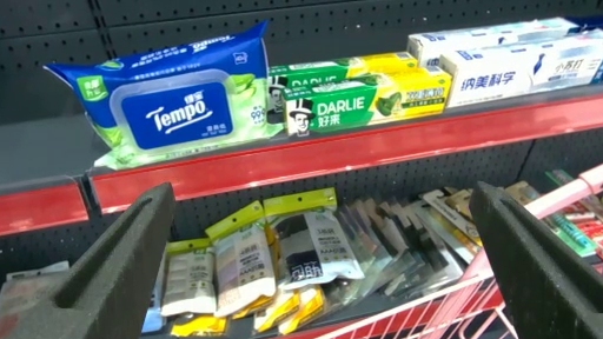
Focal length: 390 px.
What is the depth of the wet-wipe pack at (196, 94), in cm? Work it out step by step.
True span ≈ 17.2 cm
Endpoints: (89, 115), (266, 81)
Apparent span = sqrt((266 - 89)^2 + (115 - 81)^2) = 180 px
Distance = focal length * true span / apparent span = 390 * 17.2 / 180 = 37.3 cm
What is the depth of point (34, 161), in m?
0.415
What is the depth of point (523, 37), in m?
0.496
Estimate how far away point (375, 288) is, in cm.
80.3
